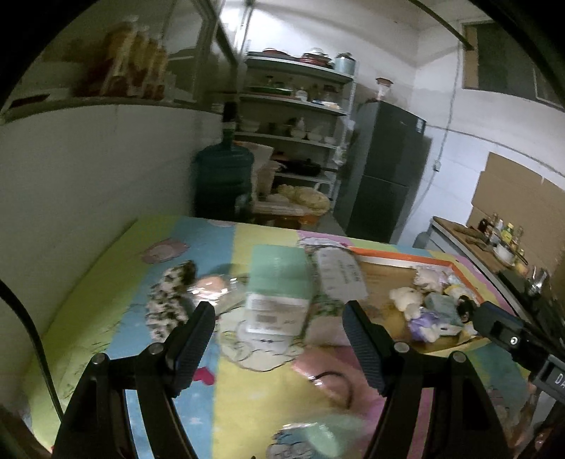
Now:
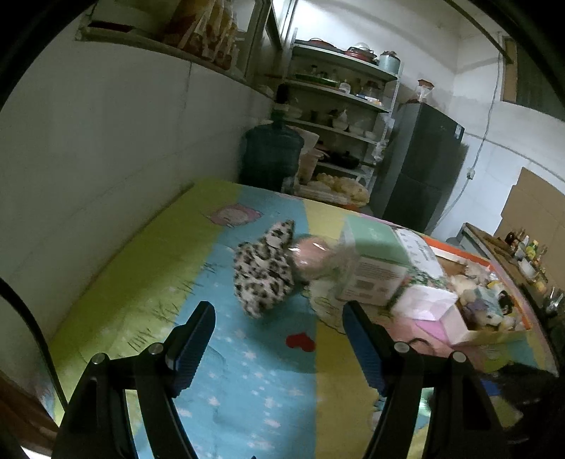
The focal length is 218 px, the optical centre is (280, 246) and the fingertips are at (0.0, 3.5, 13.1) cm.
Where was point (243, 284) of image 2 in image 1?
[150, 325]
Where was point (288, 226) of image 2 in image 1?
[179, 270]
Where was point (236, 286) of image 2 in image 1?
[147, 326]
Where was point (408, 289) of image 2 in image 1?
[315, 321]
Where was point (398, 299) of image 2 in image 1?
[308, 330]
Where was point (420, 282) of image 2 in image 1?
[327, 312]
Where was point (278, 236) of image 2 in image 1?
[169, 281]
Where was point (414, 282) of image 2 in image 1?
[320, 314]
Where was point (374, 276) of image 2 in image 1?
[274, 310]
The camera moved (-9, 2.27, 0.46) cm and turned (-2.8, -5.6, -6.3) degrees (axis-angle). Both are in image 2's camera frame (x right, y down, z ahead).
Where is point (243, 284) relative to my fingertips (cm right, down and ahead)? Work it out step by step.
In image 1: (150, 325)
Lens distortion: too large to triangulate
Depth ≈ 19.9 cm
Right of the camera ≈ -3.5 cm
Down from the camera ≈ 3.6 cm
Offset = (right, down, depth) - fingertips = (-3.5, 3.6, 19.9) - (0.0, 3.5, 13.1) = (-3.5, 0.1, 6.8) cm
Between the fingers? no
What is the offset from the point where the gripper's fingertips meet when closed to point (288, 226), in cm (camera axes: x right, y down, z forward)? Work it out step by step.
In image 1: (179, 270)
Lens distortion: too large to triangulate
Depth ≈ 20.4 cm
Right of the camera = (x - centre x) * depth / focal length = (288 - 280) * 20.4 / 218 = 0.7 cm
Down from the camera = (y - centre y) * depth / focal length = (226 - 246) * 20.4 / 218 = -1.9 cm
Offset = (right, down, depth) - fingertips = (0.7, -1.9, 20.4) - (0.0, 3.5, 13.1) = (0.7, -5.4, 7.3) cm
Between the fingers? no
